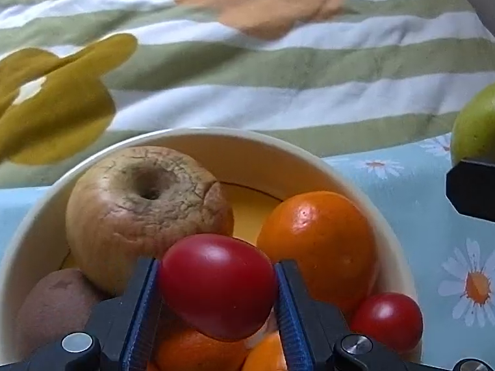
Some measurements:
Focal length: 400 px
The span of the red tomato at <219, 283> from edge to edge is 34 mm.
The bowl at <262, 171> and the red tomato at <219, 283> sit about 123 mm from each other.
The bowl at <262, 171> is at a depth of 220 mm.
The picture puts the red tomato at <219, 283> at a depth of 102 mm.
